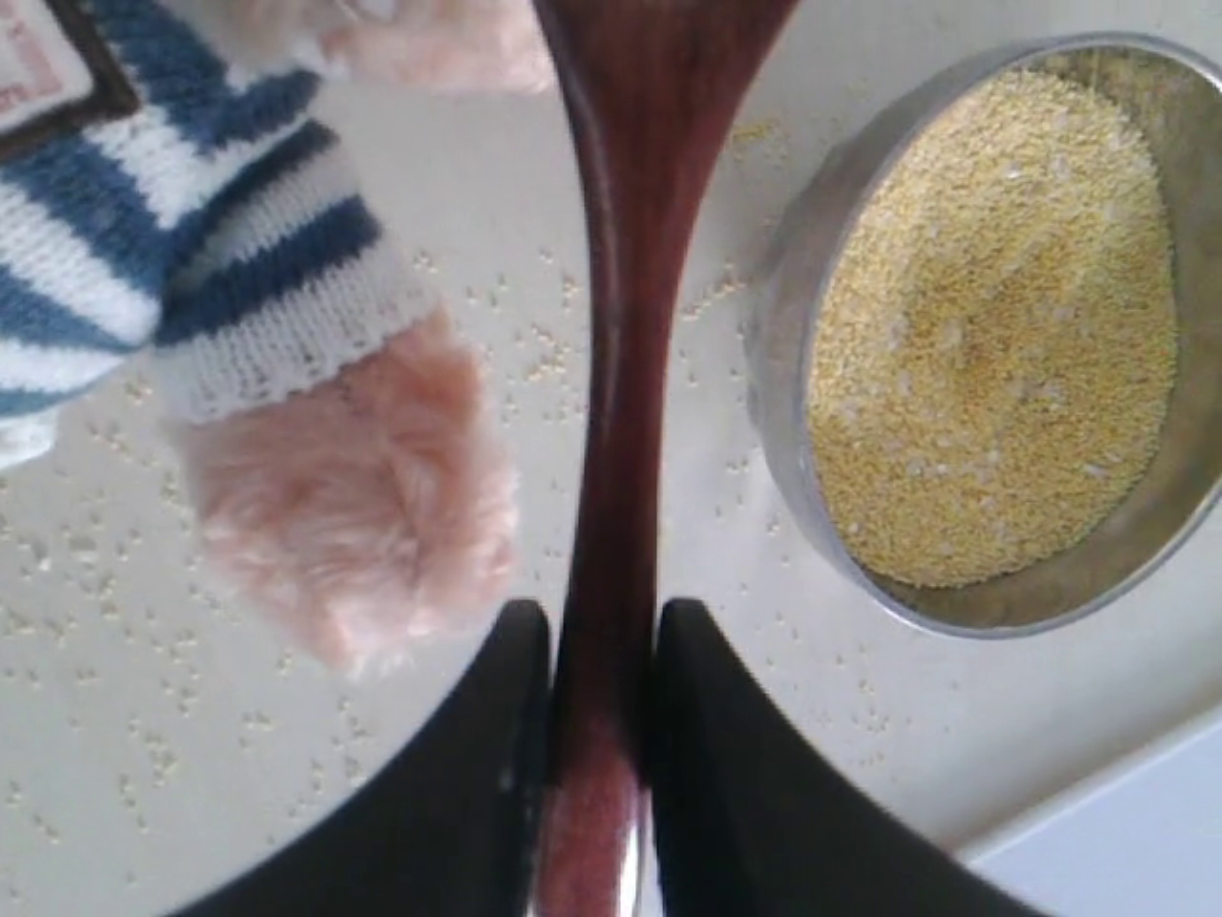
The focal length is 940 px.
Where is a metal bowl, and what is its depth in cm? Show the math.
Location: (1159, 81)
Endpoints: (984, 54), (984, 635)
Apparent span = 635 - 54 = 581 px
Actual span ≈ 13.7 cm
Depth = focal length · actual span / apparent span = 940 · 13.7 / 581 = 22.2 cm
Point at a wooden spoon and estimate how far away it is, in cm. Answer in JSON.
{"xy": [655, 71], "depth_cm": 9.7}
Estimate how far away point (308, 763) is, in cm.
24.8
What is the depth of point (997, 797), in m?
0.338
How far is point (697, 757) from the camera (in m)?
0.084
